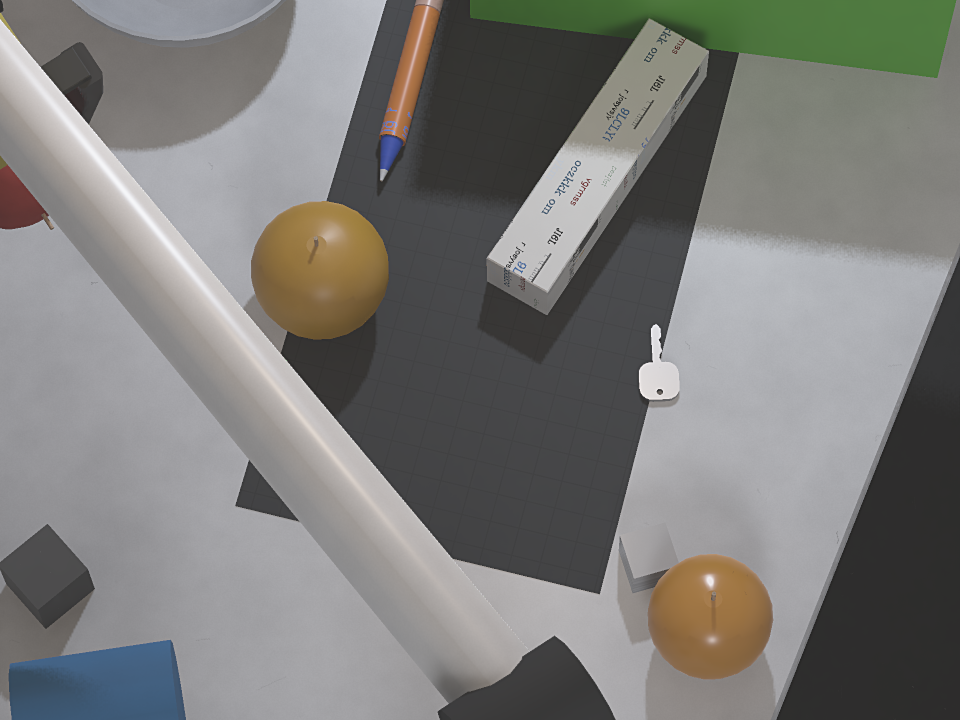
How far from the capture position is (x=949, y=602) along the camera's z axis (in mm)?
2903

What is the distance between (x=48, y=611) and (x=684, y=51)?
528 mm

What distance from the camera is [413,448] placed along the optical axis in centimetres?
218.7

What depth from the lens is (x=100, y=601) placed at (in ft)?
7.064

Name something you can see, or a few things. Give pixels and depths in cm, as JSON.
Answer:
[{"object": "cube", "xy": [46, 576], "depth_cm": 211.9}, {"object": "block", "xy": [647, 556], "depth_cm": 213.0}]

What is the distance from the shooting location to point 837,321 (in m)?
2.215

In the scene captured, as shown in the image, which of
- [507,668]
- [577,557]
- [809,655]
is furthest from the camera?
[809,655]

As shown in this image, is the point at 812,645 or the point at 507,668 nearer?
the point at 507,668

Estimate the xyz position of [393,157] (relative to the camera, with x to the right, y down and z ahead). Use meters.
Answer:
(-0.054, -0.127, 2.247)

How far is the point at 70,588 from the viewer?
2.124m

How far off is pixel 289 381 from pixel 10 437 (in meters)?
0.625

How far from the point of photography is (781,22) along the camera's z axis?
88.06 inches

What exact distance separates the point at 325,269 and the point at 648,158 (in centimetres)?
23.3

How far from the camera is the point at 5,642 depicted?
2.144 metres

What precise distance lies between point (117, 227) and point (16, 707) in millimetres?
224

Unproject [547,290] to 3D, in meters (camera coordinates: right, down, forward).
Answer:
(0.041, -0.042, 2.184)

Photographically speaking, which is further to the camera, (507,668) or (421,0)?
(421,0)

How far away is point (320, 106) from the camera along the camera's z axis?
2.273 m
